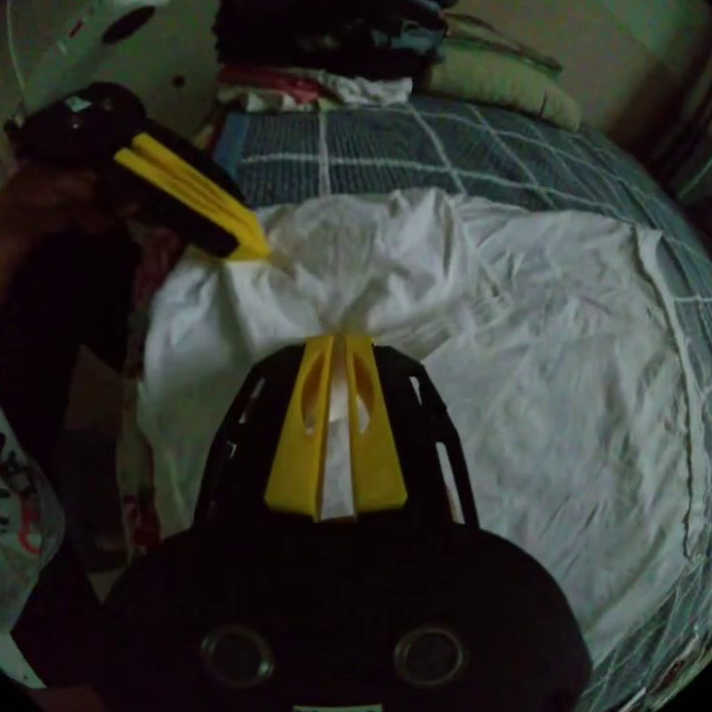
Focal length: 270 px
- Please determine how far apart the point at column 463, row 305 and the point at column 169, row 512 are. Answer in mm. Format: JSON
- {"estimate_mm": 281}
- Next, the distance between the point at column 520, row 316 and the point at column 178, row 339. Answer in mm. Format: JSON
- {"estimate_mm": 295}
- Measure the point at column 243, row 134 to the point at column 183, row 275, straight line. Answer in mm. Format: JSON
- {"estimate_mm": 251}
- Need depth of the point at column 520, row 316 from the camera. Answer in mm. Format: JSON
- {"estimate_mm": 234}
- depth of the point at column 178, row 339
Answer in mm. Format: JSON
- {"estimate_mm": 180}
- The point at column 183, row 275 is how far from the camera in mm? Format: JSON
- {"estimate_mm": 193}
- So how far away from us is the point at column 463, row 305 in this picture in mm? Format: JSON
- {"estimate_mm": 228}
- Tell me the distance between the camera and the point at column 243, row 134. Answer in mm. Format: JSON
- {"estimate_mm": 283}
